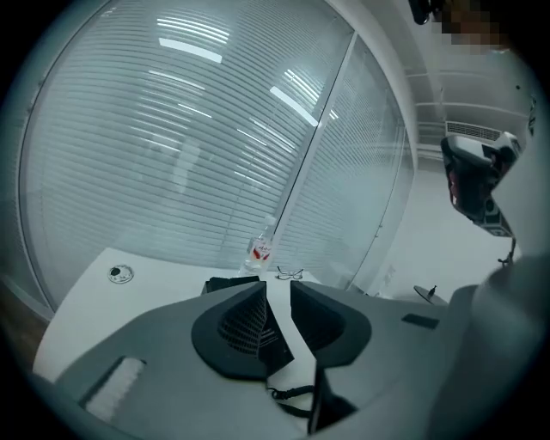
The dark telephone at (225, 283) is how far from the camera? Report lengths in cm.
Close to 21.8 centimetres.
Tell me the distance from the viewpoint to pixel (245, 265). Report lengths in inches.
The camera is 13.8 inches from pixel (245, 265).
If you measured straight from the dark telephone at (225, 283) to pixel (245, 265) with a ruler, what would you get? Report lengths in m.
About 0.133 metres.
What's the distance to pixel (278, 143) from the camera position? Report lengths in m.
Its depth is about 0.396 metres.
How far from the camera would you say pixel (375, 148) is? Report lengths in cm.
67.5 centimetres or so.
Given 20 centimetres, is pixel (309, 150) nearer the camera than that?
nope
